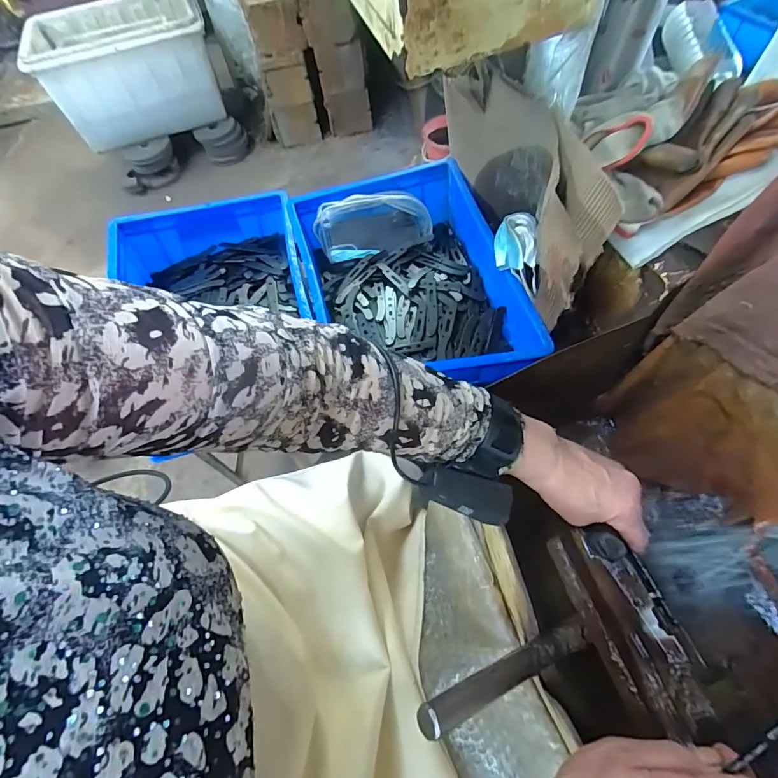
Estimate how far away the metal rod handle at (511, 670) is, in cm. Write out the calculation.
Edges: (420, 728), (583, 626)
True size ≈ 14.2 cm
Apparent size = √((583 − 420)² + (728 − 626)²) = 192 px
Focal length ≈ 420 px
Distance = focal length × true size ÷ apparent size = 420 × 14.2 ÷ 192 = 31.1 cm
